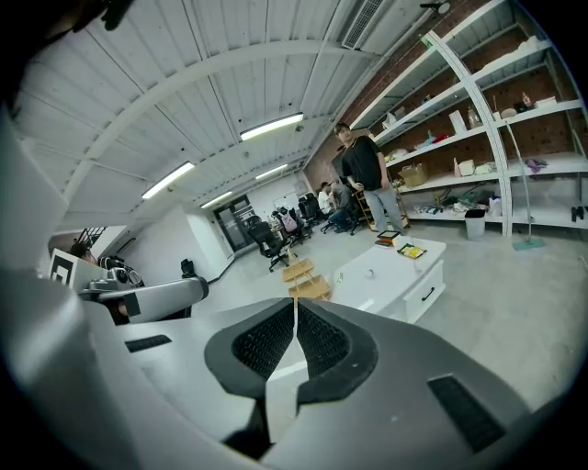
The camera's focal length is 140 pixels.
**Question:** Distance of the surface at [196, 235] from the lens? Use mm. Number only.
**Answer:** 3808

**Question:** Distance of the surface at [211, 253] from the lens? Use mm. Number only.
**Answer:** 4231

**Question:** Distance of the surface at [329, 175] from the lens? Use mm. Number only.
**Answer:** 4560

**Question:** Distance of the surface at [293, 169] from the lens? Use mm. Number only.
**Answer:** 5133

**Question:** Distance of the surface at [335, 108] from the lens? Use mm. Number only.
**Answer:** 2776

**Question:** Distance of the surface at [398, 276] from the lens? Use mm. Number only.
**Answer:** 626

